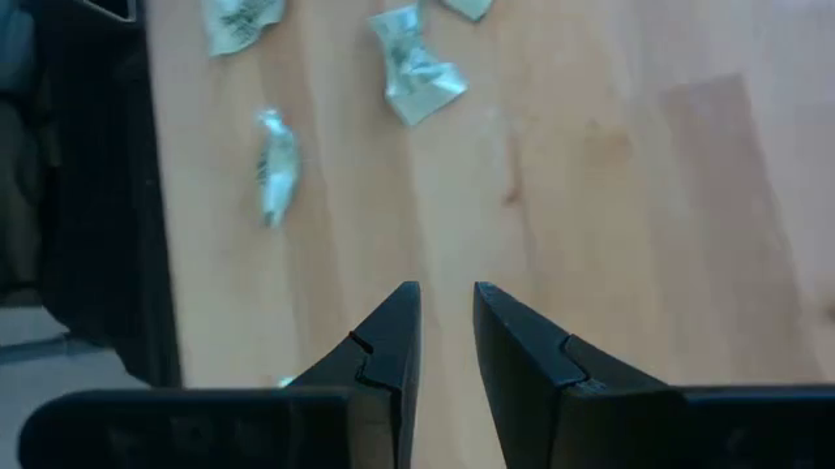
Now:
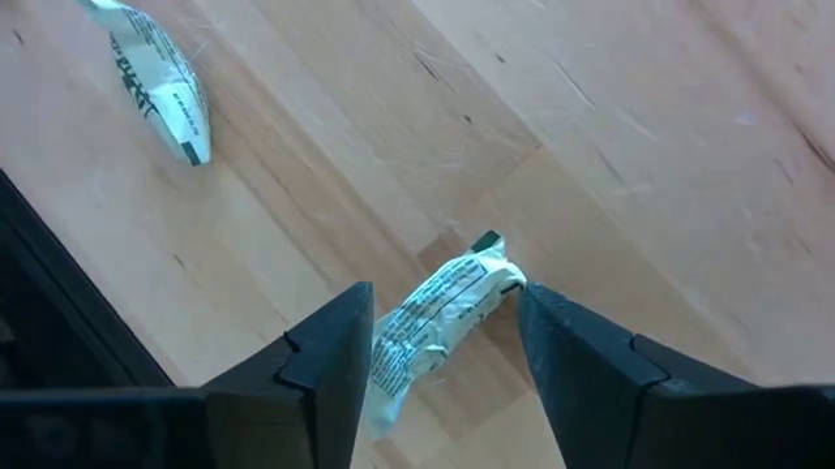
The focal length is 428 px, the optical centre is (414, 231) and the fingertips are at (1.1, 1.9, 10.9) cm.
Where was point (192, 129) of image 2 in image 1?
[277, 206]
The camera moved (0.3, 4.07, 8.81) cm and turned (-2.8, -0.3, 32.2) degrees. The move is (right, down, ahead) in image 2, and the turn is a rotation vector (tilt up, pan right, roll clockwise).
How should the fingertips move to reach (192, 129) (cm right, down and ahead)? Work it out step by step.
Same point in image 1: (277, 206)
Lens distortion: small
Corrected for the turn = (277, 206) rotated by (2.8, 0.3, -32.2) degrees = (281, 262)
Shift in y = 262 - 129 = 133 px
Pixels from centre = 262 - 231 = 31 px
Depth = (focal length · move down - pixels from centre · move ahead) / shift = (428 · 4.07 - 31 · 8.81) / 133 = (1741.96 - 273.11) / 133 = 1468.85 / 133 = 11.0 cm
Right of the camera = (x - centre x) · depth / focal length = (192 - 414) · 11.0 / 428 = -5.7 cm
Down from the camera = (y - centre y) · depth / focal length = (129 - 231) · 11.0 / 428 = -2.6 cm
Offset = (right, down, depth) - fingertips = (-5.7, -2.6, 11.0) - (1.1, 1.9, 10.9) = (-6.8, -4.5, 0.1) cm
Between the fingers? no
